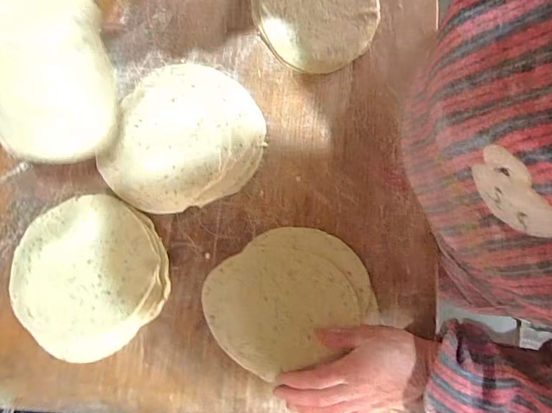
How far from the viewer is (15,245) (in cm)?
40.5

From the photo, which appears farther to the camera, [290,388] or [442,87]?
[290,388]

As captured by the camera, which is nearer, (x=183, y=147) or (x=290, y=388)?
(x=290, y=388)

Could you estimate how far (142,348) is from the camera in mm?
383

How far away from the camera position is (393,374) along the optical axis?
345 millimetres

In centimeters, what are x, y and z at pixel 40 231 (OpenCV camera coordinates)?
(-26.9, 2.9, 40.0)

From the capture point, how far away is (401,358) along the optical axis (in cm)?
34.8

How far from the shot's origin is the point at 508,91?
19.1 centimetres

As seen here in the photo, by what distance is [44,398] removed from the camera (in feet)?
1.232

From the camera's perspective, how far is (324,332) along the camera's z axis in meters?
0.375

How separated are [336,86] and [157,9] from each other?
0.256 metres

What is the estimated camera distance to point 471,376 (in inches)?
11.84

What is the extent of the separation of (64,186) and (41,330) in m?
0.164

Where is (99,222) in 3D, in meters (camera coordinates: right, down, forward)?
(-0.202, 0.018, 0.402)

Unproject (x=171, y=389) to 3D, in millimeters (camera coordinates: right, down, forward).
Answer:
(-113, 198, 380)

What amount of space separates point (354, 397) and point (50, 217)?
38.4cm

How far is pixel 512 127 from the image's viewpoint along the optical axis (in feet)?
0.572

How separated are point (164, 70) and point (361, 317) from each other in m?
0.382

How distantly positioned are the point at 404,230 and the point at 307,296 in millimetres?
138

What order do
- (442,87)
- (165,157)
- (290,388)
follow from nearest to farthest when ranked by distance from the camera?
(442,87) → (290,388) → (165,157)

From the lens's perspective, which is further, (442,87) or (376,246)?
(376,246)

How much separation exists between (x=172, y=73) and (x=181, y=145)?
0.105 m

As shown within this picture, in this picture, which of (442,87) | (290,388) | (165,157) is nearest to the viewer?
(442,87)
